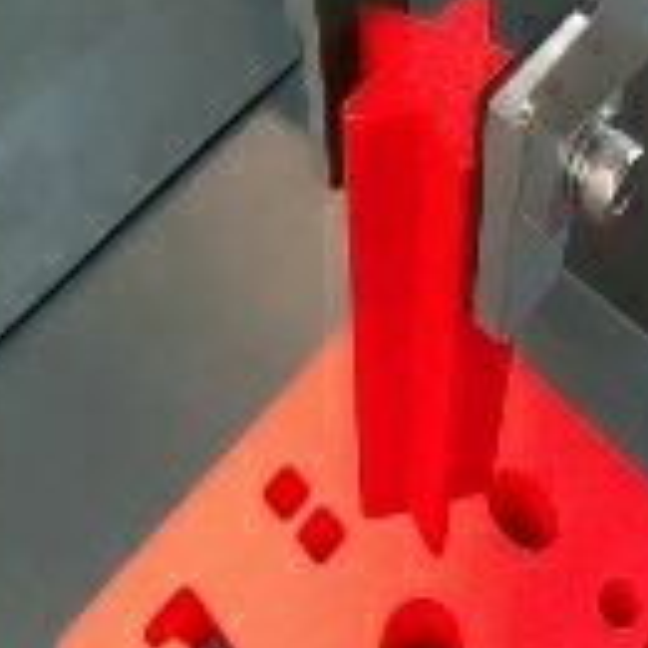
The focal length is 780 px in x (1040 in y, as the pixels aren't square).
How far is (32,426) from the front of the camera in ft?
1.544

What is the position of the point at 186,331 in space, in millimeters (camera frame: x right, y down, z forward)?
(-83, 4, 488)

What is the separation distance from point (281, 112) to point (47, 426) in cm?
23.0

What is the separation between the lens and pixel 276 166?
1.789 ft

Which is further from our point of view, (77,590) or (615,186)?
(77,590)

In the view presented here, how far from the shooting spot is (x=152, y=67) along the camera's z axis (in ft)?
1.778

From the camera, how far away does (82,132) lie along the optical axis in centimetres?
52.1

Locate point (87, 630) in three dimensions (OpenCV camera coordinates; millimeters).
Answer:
(-105, 103, 353)

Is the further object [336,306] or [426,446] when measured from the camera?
[336,306]

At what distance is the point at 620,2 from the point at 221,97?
0.488 m

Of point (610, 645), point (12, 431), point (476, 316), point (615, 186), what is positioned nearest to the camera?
point (615, 186)

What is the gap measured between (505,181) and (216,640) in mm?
303

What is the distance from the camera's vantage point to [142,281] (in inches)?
20.15

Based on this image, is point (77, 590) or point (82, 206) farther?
point (82, 206)

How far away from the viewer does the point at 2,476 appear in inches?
17.97

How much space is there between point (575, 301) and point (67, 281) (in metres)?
0.323

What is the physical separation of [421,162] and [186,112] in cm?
44.9

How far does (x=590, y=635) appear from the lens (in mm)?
318

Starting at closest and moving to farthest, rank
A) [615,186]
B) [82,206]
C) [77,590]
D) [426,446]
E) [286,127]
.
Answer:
[615,186] < [426,446] < [77,590] < [82,206] < [286,127]

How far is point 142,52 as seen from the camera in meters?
0.539

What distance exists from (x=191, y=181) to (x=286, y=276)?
0.323 ft

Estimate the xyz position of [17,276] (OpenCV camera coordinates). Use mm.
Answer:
(-191, -22, 506)

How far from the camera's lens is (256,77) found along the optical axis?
1.889 ft
